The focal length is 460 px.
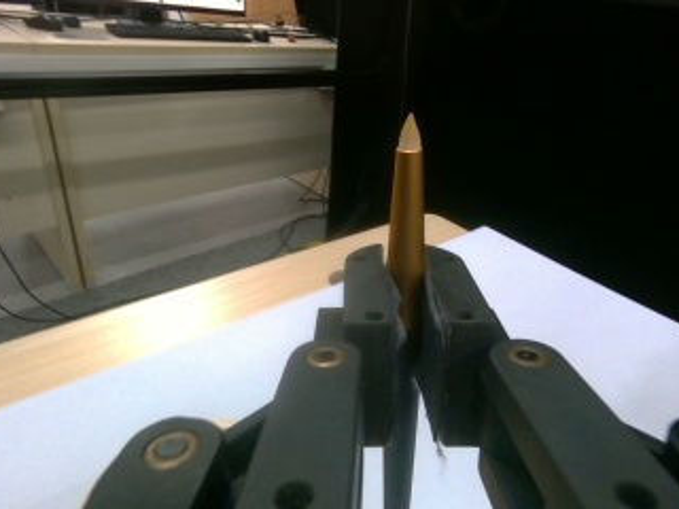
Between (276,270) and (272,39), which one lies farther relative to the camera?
(272,39)

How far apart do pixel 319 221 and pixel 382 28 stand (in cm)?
100.6

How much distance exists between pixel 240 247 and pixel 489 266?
1453 mm

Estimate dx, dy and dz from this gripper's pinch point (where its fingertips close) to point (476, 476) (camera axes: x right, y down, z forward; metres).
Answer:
(0.082, 0.148, 0.205)

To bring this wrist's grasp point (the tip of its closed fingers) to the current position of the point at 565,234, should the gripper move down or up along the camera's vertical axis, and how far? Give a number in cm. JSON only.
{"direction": "up", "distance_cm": 6.0}

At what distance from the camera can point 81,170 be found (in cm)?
133.4

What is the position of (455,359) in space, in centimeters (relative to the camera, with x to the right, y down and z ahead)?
(1.9, 1.7, 7.5)

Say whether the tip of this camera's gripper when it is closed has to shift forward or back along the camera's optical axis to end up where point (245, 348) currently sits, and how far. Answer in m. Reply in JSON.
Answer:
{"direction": "forward", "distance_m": 0.292}

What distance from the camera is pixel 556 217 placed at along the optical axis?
1.18 metres

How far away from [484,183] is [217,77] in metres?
0.78

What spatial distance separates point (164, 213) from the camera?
5.704 feet

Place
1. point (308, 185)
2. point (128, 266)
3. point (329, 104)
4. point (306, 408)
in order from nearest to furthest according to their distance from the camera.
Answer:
point (306, 408), point (128, 266), point (329, 104), point (308, 185)

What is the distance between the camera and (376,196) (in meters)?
1.65

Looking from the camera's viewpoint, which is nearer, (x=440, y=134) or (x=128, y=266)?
(x=440, y=134)

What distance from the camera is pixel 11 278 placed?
1.38 meters

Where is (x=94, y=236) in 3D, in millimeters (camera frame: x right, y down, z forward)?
(-809, -60, 1547)

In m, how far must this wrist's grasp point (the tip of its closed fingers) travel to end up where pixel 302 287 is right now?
0.42

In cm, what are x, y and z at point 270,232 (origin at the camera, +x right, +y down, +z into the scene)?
(-30.0, -9.8, 203.7)

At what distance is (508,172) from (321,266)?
0.89 metres

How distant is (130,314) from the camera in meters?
0.46

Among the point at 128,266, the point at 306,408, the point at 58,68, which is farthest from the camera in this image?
the point at 128,266

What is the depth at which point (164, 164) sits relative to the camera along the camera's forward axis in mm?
1497

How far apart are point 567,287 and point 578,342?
110mm

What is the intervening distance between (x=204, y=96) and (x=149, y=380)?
131.2 cm

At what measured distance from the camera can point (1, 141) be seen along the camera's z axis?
1.16m

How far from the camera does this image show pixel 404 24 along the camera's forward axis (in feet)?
4.42
